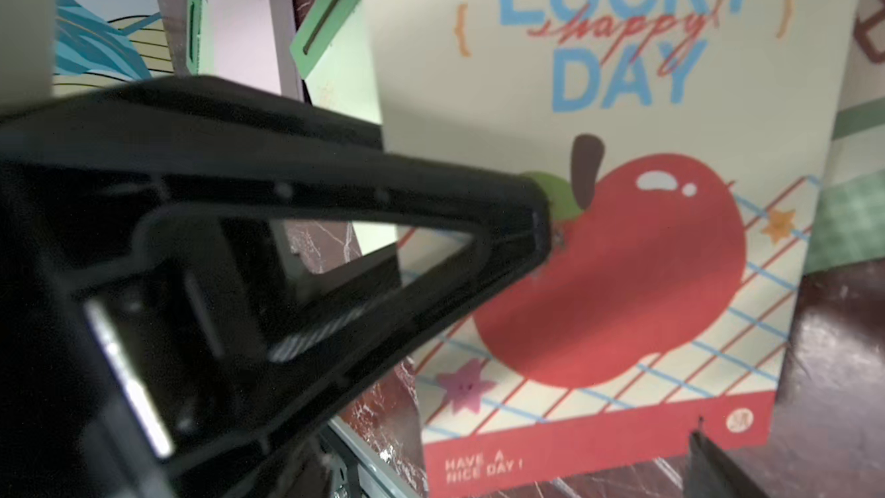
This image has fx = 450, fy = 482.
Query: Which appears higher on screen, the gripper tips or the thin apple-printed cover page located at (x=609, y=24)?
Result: The thin apple-printed cover page located at (x=609, y=24)
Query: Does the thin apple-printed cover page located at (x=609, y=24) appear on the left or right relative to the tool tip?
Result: Right
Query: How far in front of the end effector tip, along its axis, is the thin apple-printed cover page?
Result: 3.6 cm
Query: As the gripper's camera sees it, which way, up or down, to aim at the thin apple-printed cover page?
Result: Up
